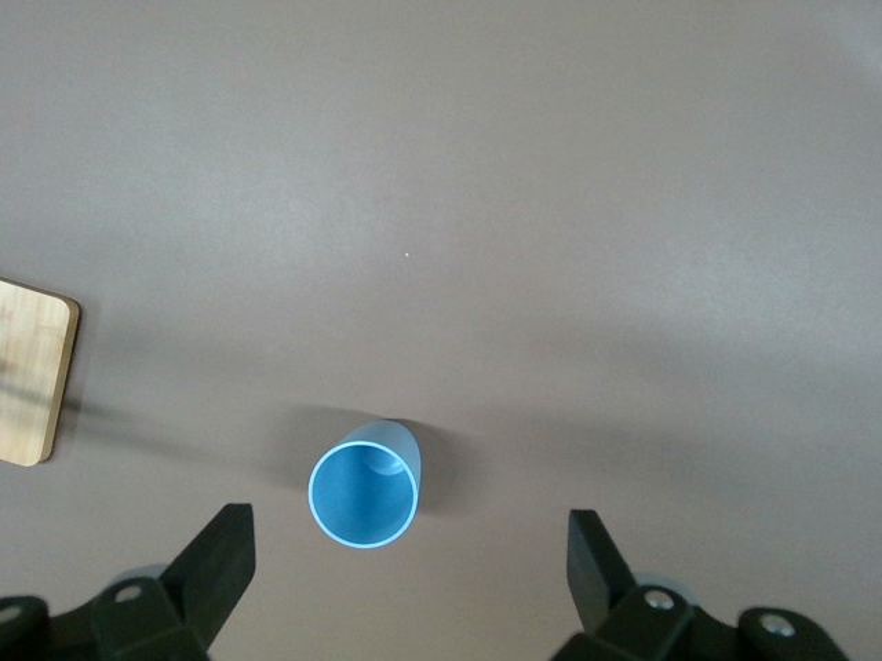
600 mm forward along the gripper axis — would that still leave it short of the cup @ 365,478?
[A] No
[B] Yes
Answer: [A]
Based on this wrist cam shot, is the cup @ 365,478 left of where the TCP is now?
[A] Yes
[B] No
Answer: [A]
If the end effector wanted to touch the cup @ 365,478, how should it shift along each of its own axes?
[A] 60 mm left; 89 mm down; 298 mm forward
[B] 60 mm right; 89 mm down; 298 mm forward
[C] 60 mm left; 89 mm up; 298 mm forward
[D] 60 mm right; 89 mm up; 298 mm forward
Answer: [A]
